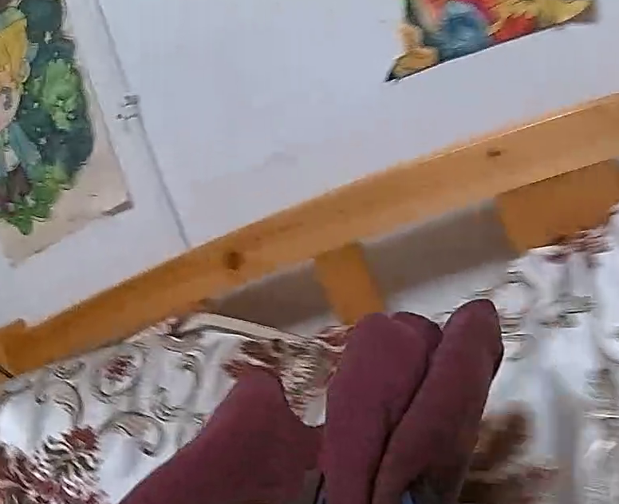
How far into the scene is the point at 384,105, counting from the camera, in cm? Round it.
60 cm

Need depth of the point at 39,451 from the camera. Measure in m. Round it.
0.51 m

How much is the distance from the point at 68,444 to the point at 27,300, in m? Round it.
0.36 m

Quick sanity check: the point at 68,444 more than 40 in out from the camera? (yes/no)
No

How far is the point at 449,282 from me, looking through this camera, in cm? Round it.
57 cm

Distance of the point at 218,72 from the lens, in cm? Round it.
65 cm

